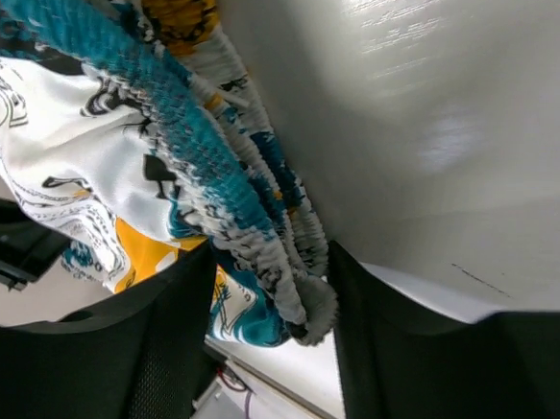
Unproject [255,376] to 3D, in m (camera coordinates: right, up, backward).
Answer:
(-0.030, -0.204, -0.465)

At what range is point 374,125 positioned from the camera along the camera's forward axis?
0.096 metres

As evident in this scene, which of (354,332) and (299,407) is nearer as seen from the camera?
(354,332)

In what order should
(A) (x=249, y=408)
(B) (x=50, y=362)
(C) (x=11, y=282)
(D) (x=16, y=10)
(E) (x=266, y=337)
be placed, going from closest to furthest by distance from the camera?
(B) (x=50, y=362) < (D) (x=16, y=10) < (E) (x=266, y=337) < (C) (x=11, y=282) < (A) (x=249, y=408)

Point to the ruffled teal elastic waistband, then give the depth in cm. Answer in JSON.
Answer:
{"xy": [210, 154], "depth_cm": 10.0}

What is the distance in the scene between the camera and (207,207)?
107 mm

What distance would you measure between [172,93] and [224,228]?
4.0 cm

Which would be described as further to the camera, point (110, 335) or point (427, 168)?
point (427, 168)

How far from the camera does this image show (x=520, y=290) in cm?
10.2

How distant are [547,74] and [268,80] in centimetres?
6.9

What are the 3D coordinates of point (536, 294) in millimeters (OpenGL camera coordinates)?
(69, -23, -99)

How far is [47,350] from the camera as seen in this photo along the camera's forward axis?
0.047 meters

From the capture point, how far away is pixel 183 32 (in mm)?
100

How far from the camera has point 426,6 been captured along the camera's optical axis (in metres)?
0.069

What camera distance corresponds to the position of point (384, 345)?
0.063 metres

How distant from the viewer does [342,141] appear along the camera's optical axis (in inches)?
4.22

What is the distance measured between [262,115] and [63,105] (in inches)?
2.49
